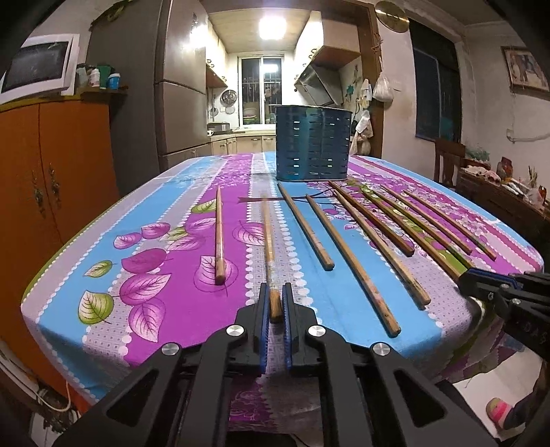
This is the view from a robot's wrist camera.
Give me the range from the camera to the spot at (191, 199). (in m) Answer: 0.307 m
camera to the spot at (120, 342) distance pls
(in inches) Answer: 3.6 in
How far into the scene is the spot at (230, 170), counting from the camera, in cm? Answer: 49.1 cm
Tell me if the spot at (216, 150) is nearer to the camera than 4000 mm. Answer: yes
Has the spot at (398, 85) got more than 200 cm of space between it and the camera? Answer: no
